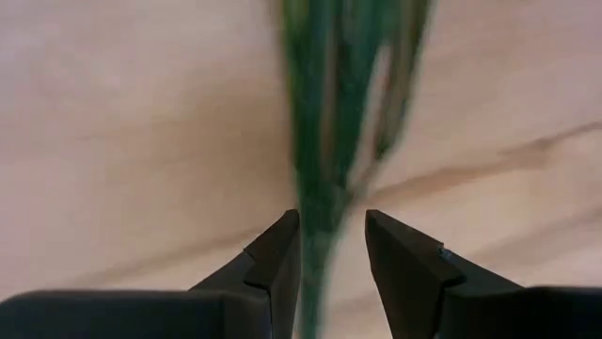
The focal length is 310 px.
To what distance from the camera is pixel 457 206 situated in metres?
0.135

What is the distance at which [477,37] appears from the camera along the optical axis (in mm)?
117

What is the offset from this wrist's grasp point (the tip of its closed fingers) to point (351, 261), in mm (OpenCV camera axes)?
(10, 19, 21)

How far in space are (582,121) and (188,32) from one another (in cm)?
17.2

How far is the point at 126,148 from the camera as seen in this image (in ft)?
0.329

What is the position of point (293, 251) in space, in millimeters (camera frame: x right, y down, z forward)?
(-3, 22, 86)

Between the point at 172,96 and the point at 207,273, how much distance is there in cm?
6.7

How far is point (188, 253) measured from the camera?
11.4cm

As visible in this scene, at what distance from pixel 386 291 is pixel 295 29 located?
0.287 ft

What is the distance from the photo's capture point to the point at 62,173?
98 mm

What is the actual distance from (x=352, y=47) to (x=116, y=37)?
0.250 ft

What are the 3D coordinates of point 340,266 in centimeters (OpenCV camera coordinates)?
(1.6, 4.0, 13.1)

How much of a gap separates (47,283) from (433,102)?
6.16 inches

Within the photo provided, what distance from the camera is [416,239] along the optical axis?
7.7 cm

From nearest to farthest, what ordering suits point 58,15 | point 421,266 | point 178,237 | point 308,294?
point 421,266 < point 58,15 < point 178,237 < point 308,294

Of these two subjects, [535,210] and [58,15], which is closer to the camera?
[58,15]

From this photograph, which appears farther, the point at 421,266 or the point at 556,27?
the point at 556,27

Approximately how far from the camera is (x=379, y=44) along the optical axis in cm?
11.0

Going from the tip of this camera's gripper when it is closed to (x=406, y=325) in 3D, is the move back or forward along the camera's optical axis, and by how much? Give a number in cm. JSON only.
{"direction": "back", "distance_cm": 3.7}

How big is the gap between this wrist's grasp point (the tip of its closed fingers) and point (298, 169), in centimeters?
2.4

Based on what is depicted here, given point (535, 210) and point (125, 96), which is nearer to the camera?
point (125, 96)

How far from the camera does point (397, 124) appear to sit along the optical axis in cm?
11.9

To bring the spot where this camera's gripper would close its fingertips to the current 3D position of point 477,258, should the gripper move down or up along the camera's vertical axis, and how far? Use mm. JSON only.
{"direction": "down", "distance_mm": 22}

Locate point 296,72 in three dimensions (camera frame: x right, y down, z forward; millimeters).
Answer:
(-2, -35, 106)

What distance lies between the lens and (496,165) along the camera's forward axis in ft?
0.441

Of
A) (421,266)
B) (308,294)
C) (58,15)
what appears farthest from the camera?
(308,294)
